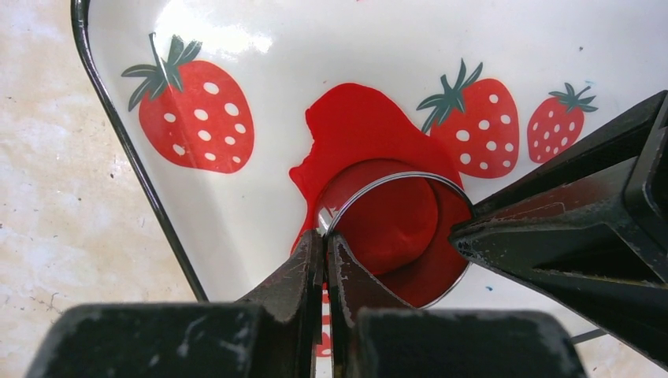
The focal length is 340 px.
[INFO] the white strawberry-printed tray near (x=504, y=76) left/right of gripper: Right
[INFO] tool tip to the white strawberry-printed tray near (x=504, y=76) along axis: 0.07 m
